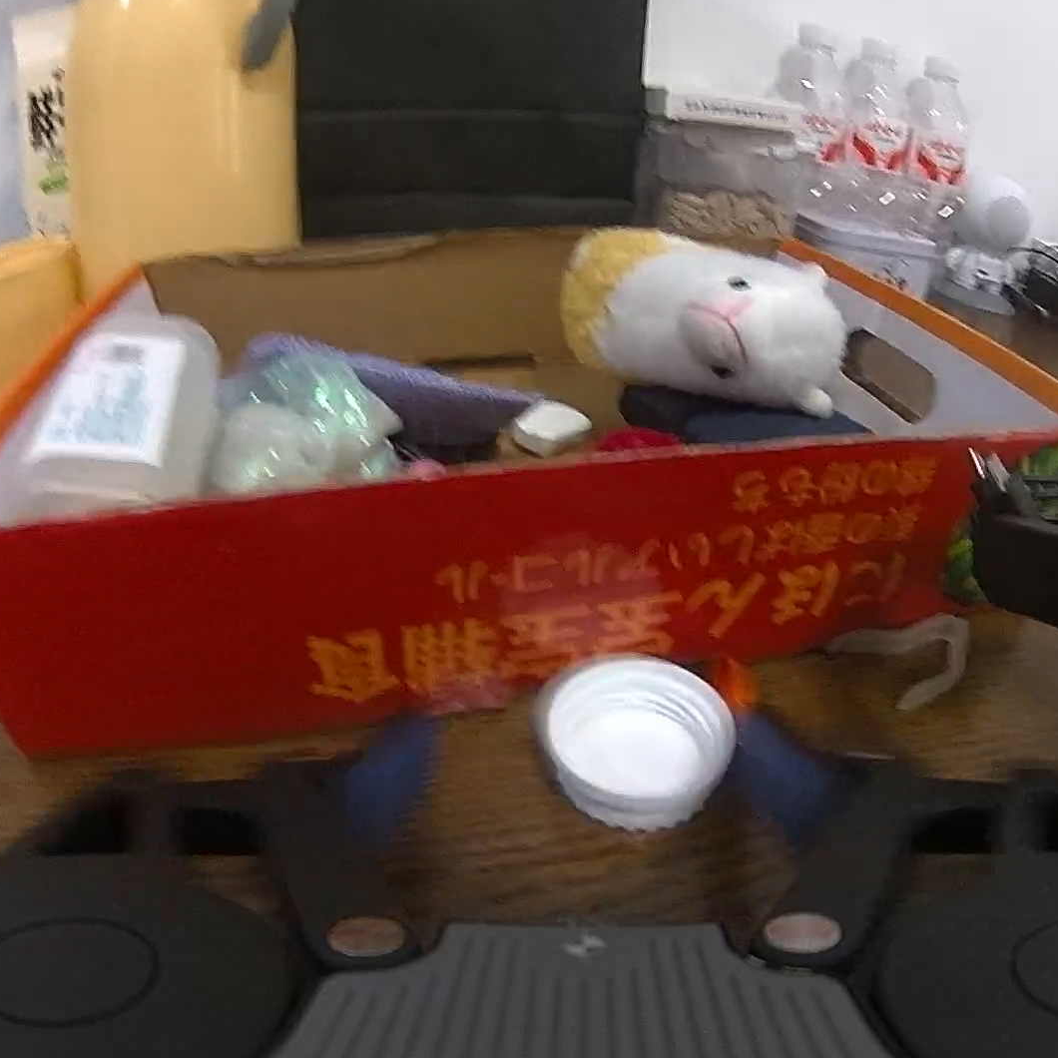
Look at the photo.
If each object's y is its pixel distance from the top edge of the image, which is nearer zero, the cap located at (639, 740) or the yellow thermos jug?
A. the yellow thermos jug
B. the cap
A
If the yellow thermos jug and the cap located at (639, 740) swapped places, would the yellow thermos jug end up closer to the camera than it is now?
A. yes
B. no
A
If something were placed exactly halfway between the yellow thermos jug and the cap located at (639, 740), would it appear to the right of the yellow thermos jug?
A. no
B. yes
B
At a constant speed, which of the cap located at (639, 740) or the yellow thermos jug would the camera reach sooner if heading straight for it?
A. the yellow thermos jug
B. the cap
B
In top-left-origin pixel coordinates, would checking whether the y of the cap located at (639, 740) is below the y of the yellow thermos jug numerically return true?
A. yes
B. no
B
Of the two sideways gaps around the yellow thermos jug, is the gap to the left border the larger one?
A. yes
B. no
B
